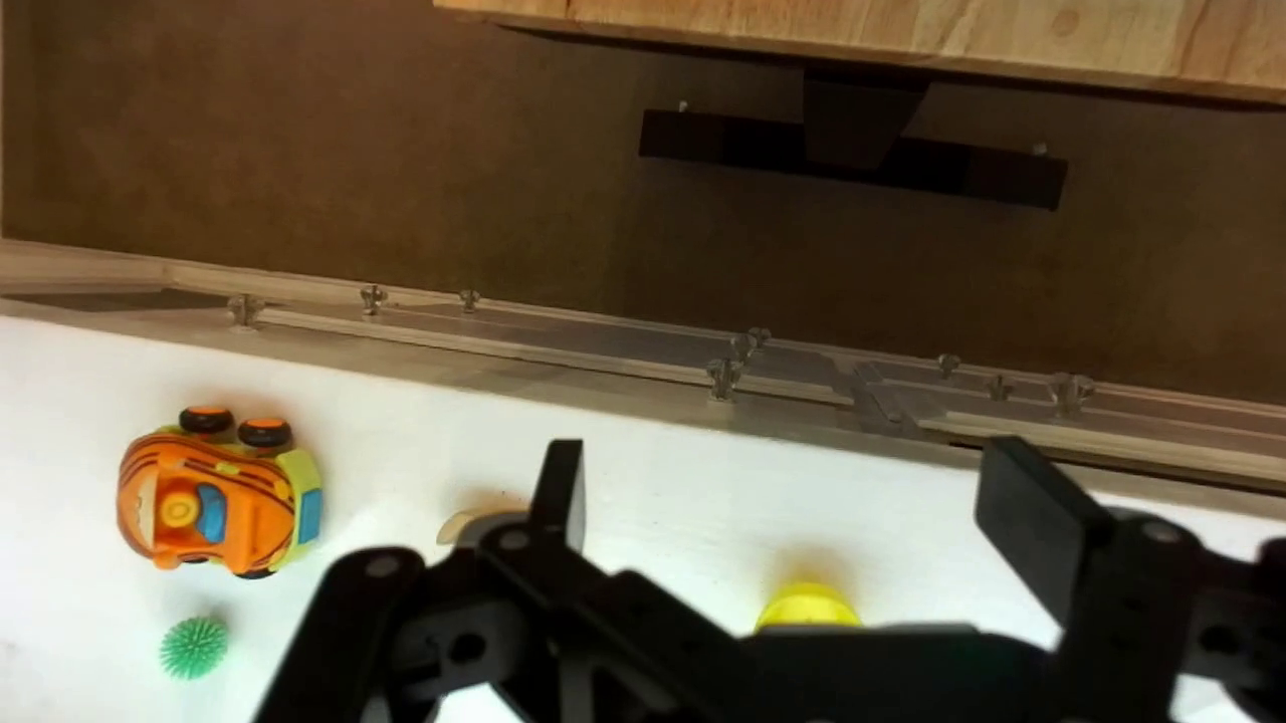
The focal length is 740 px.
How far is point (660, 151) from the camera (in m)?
1.15
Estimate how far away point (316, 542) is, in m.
0.47
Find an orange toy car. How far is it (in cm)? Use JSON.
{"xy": [215, 502], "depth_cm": 42.2}
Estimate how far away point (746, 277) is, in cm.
119.3
